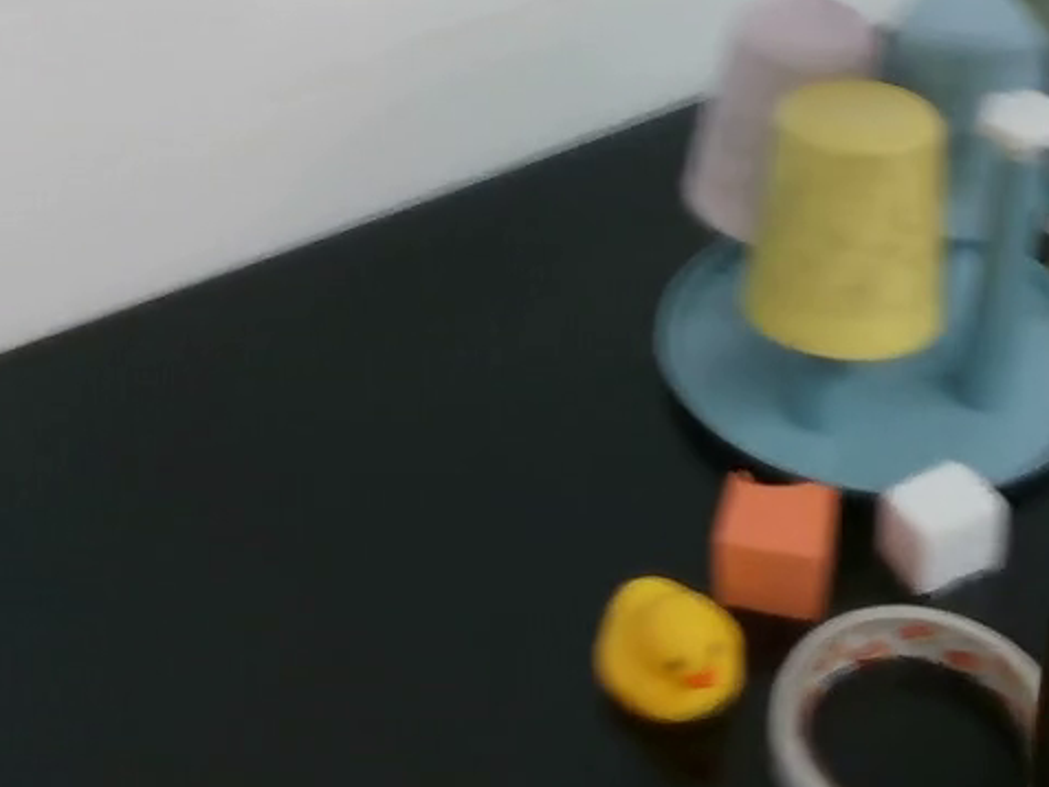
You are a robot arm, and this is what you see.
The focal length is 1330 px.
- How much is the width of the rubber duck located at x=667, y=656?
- Looks like 50 millimeters.
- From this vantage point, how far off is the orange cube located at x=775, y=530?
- Close to 466 millimeters.
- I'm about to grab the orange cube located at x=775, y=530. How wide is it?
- Something like 42 millimeters.
